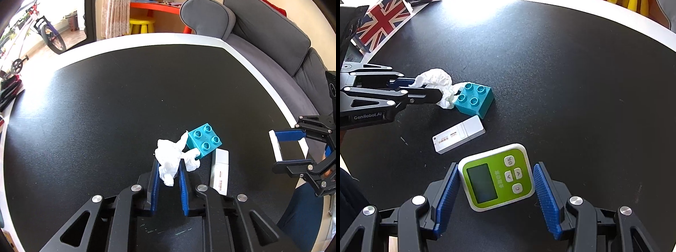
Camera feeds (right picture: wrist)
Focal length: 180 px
Prompt: open gripper how much for the white test cassette near (458, 137)?
Response: 0.021 m

Prompt: open gripper how much for the green timer near (496, 177)?
Response: 0.047 m

Prompt: For this image, determine the depth of the green timer near (496, 177).
Response: 0.112 m

